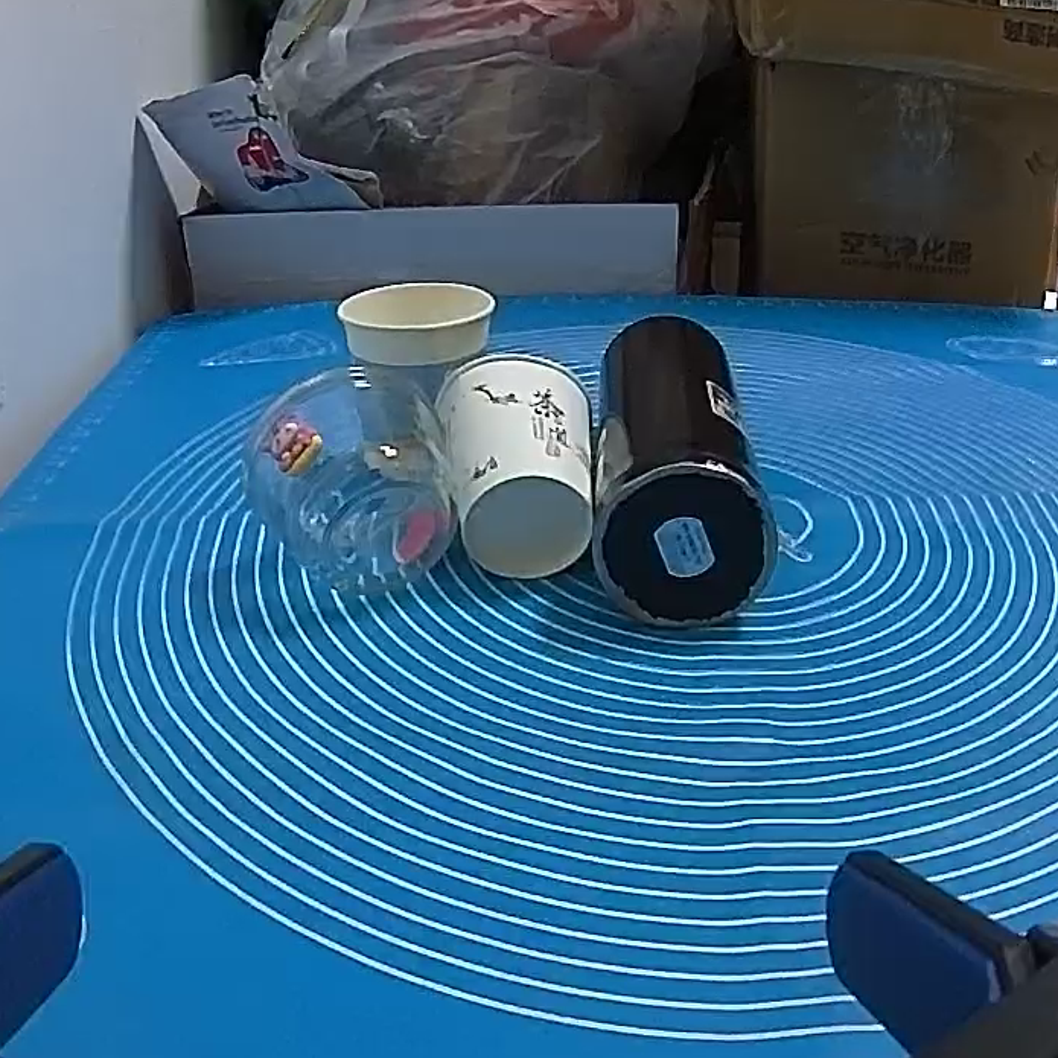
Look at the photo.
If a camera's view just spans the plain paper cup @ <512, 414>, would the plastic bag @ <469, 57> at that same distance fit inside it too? no
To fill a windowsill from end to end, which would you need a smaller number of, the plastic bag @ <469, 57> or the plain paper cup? the plastic bag
